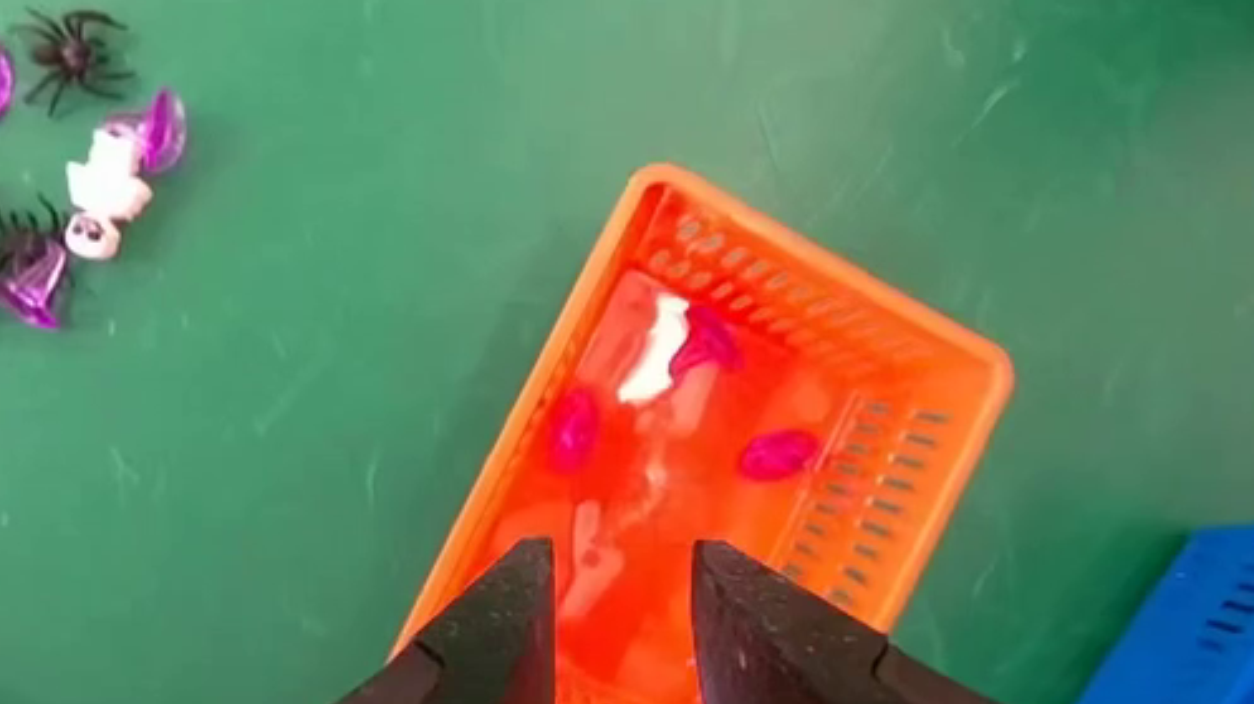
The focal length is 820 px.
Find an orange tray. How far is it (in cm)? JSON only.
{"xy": [861, 372], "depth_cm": 24.9}
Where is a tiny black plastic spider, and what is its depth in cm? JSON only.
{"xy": [71, 54], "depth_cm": 23.4}
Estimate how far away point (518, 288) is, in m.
0.25
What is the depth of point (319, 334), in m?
0.25
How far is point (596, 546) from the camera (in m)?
0.26
